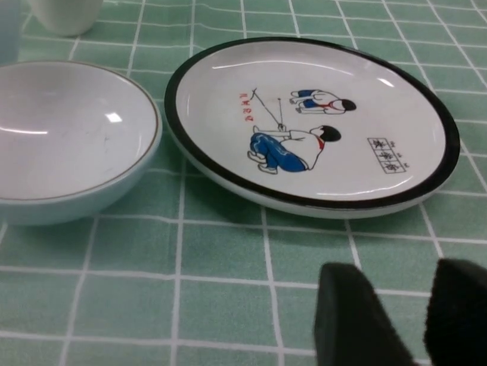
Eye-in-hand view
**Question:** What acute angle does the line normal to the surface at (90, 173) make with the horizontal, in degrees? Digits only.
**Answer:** 67

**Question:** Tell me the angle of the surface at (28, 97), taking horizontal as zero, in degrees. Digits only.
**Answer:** 57

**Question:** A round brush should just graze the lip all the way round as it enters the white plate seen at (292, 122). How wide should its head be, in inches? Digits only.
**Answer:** 7

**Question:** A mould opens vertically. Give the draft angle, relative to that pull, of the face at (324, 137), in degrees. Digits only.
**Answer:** 90

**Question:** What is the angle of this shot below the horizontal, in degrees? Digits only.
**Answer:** 43

